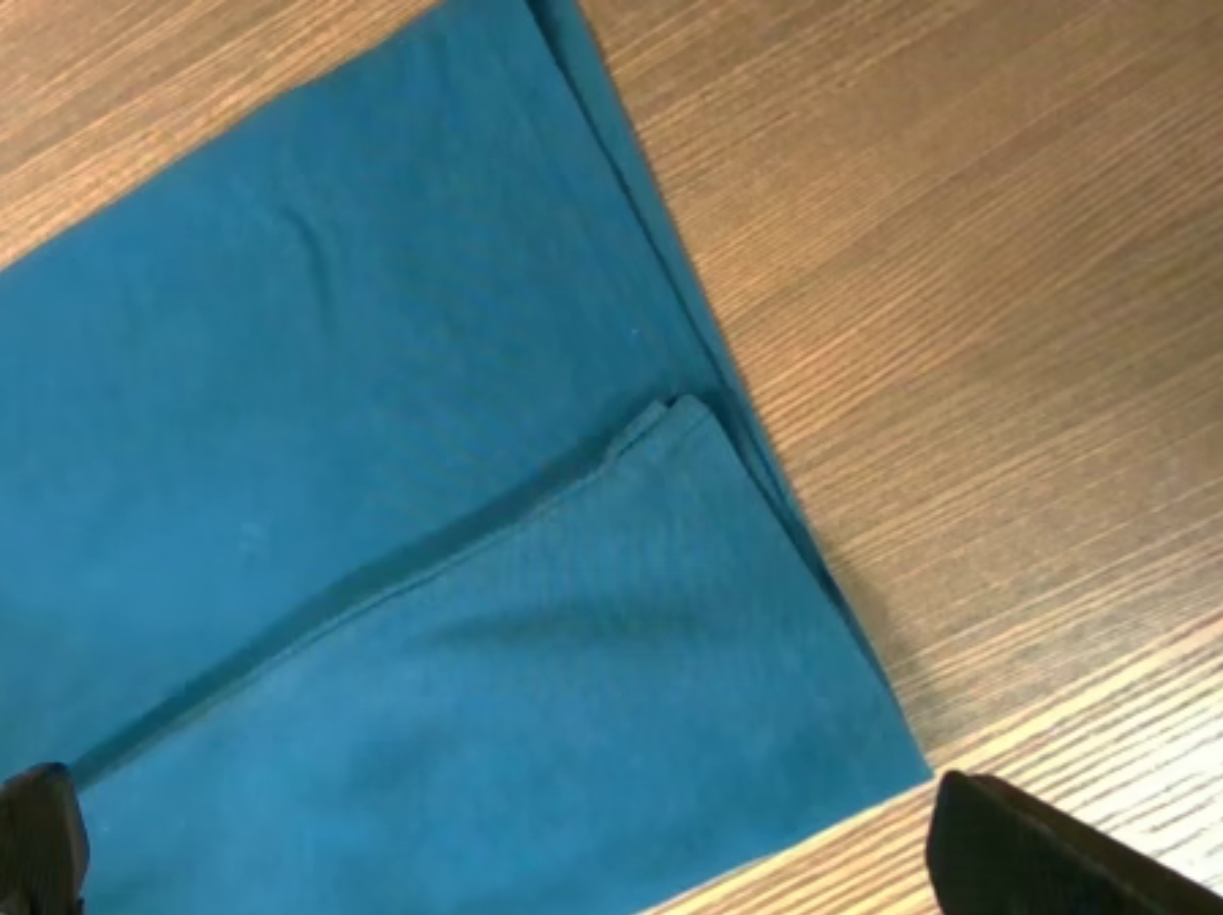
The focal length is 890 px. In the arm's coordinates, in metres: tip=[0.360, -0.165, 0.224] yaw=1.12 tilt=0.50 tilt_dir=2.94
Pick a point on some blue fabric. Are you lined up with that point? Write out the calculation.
Blue fabric: at (290, 526)
Spot straight below the gripper: (614, 617)
Offset right in the image ≈ -0.127 m
Offset up in the image ≈ 0.033 m
Image right, in the arm's axes = (cos(yaw), sin(yaw)) = (cos(1.12), sin(1.12)) = (0.436, 0.900)
Image up, in the arm's axes = (-sin(yaw), cos(yaw)) = (-0.900, 0.436)
Move = offset right · image right + offset up · image up = -0.127 · (0.436, 0.900) + 0.033 · (-0.900, 0.436) = (-0.085, -0.100) m
Goal = tip + move = (0.360, -0.165) + (-0.085, -0.100) = (0.275, -0.265) m
Length of the move = √((-0.085)² + (-0.100)²) = 0.131 m
Lined up (within 0.02 m)? 0.131 ≥ 0.02, so no
